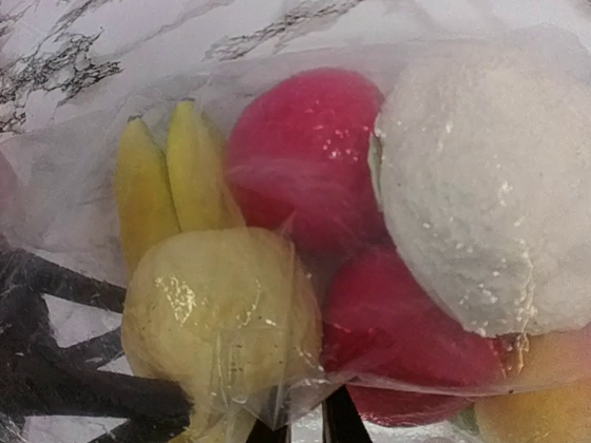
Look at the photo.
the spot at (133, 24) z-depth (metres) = 0.24
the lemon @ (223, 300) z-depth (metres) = 0.09
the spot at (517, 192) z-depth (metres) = 0.08
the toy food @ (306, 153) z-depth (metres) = 0.11
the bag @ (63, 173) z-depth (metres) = 0.24
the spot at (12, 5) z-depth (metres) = 0.31
